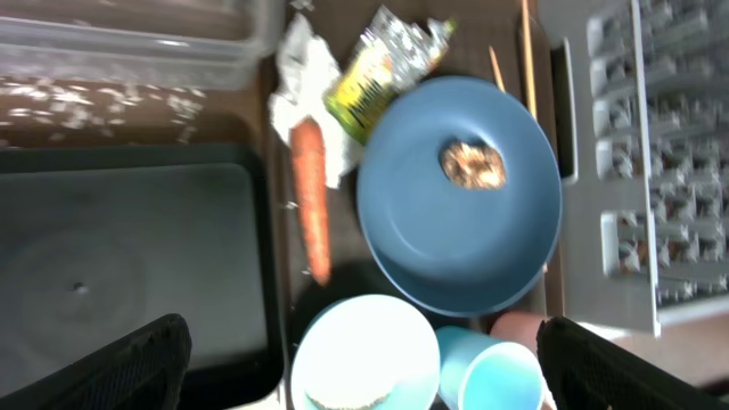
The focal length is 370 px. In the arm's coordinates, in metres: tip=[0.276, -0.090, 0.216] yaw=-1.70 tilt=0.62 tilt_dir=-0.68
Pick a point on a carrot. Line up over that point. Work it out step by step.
Carrot: pixel (308, 140)
Where the gripper would land: (271, 263)
Offset right in the image ≈ 0.024 m
Offset up in the image ≈ 0.096 m
Image right, in the arm's axes = (cos(yaw), sin(yaw)) = (cos(-1.70), sin(-1.70)) = (-0.129, -0.992)
Image up, in the arm's axes = (-sin(yaw), cos(yaw)) = (0.992, -0.129)
Move = offset right × image right + offset up × image up = 0.024 × (-0.129, -0.992) + 0.096 × (0.992, -0.129) = (0.092, -0.036) m
New position = tip + move = (0.276, -0.090) + (0.092, -0.036) = (0.368, -0.126) m
Length of the move = √(0.092² + (-0.036)²) = 0.099 m
Lined up already (within 0.02 m)? 0.099 ≥ 0.02, so no
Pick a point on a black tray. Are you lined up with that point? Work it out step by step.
Black tray: pixel (134, 222)
Where the gripper would land: (271, 263)
Offset right in the image ≈ -0.098 m
Offset up in the image ≈ 0.031 m
Image right, in the arm's axes = (cos(yaw), sin(yaw)) = (cos(-1.70), sin(-1.70)) = (-0.129, -0.992)
Image up, in the arm's axes = (-sin(yaw), cos(yaw)) = (0.992, -0.129)
Move = offset right × image right + offset up × image up = -0.098 × (-0.129, -0.992) + 0.031 × (0.992, -0.129) = (0.043, 0.093) m
New position = tip + move = (0.276, -0.090) + (0.043, 0.093) = (0.319, 0.003) m
Length of the move = √(0.043² + 0.093²) = 0.102 m
Lined up (within 0.02 m)? 0.102 ≥ 0.02, so no
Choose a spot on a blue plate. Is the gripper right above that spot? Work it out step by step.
Blue plate: pixel (461, 240)
Where the gripper would land: (271, 263)
Offset right in the image ≈ 0.183 m
Offset up in the image ≈ 0.017 m
Image right, in the arm's axes = (cos(yaw), sin(yaw)) = (cos(-1.70), sin(-1.70)) = (-0.129, -0.992)
Image up, in the arm's axes = (-sin(yaw), cos(yaw)) = (0.992, -0.129)
Move = offset right × image right + offset up × image up = 0.183 × (-0.129, -0.992) + 0.017 × (0.992, -0.129) = (-0.007, -0.184) m
New position = tip + move = (0.276, -0.090) + (-0.007, -0.184) = (0.269, -0.274) m
Length of the move = √((-0.007)² + (-0.184)²) = 0.184 m
Lined up (within 0.02 m)? 0.184 ≥ 0.02, so no
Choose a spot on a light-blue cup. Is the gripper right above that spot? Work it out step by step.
Light-blue cup: pixel (490, 366)
Where the gripper would land: (271, 263)
Offset right in the image ≈ 0.182 m
Offset up in the image ≈ -0.089 m
Image right, in the arm's axes = (cos(yaw), sin(yaw)) = (cos(-1.70), sin(-1.70)) = (-0.129, -0.992)
Image up, in the arm's axes = (-sin(yaw), cos(yaw)) = (0.992, -0.129)
Move = offset right × image right + offset up × image up = 0.182 × (-0.129, -0.992) + (-0.089) × (0.992, -0.129) = (-0.112, -0.169) m
New position = tip + move = (0.276, -0.090) + (-0.112, -0.169) = (0.164, -0.259) m
Length of the move = √((-0.112)² + (-0.169)²) = 0.203 m
Lined up (within 0.02 m)? 0.203 ≥ 0.02, so no
